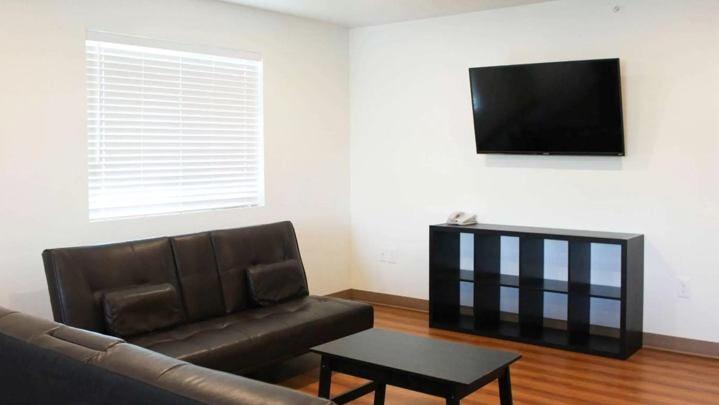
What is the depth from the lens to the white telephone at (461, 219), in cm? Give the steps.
Edge pixels: (447, 217), (477, 219)
Actual span parallel to the image plane ≈ 24.9 cm
Span in the image = √((477 − 447)² + (219 − 217)²) = 30 px
Focal length ≈ 700 px
Distance from the camera = focal length × actual span / span in the image = 700 × 24.9 / 30 = 581.0 cm
